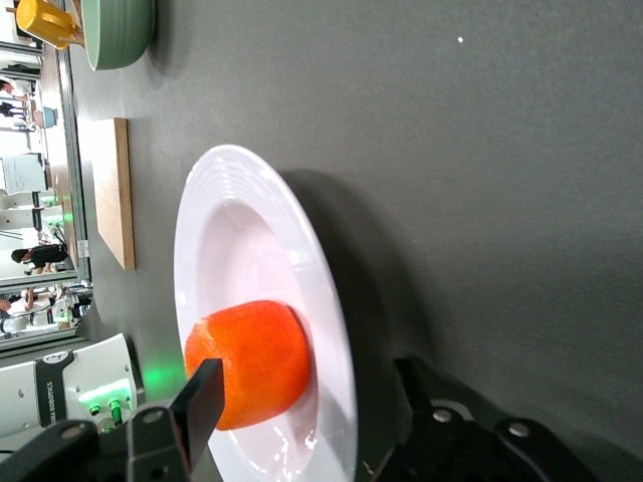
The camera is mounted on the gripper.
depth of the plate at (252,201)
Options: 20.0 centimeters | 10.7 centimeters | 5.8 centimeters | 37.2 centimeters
20.0 centimeters
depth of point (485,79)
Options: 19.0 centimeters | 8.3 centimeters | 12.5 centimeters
12.5 centimeters
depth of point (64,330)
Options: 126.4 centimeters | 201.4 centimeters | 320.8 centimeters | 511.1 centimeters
126.4 centimeters
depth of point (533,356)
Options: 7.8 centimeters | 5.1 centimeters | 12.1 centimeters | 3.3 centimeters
12.1 centimeters
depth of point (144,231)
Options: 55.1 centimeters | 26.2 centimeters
55.1 centimeters
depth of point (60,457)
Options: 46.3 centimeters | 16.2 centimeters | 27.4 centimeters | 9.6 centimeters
9.6 centimeters
